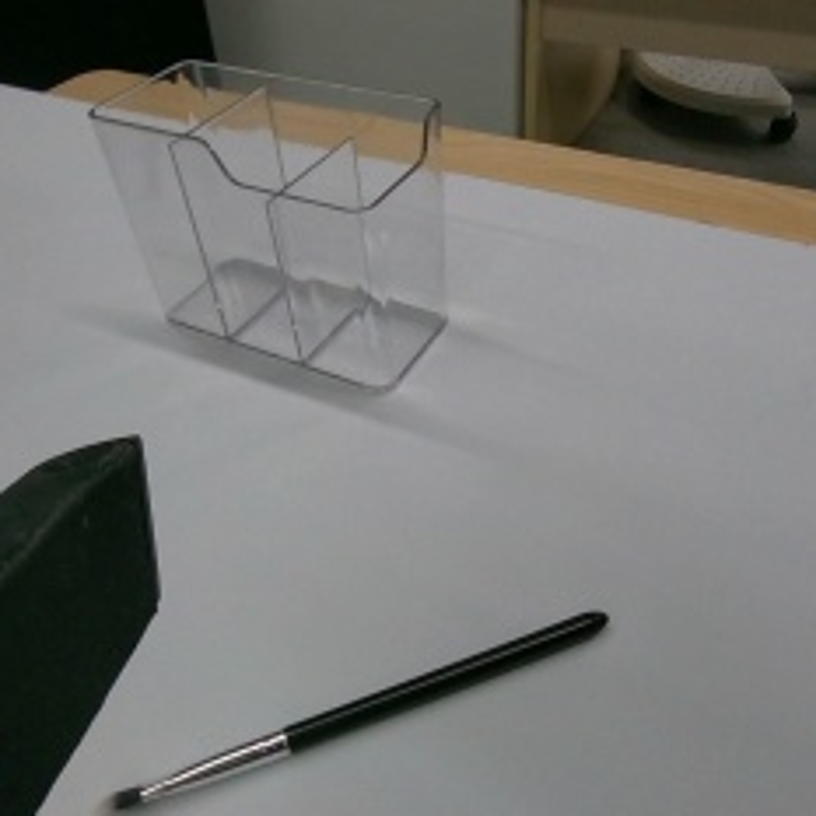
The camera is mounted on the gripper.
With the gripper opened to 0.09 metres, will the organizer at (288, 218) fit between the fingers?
Nope.
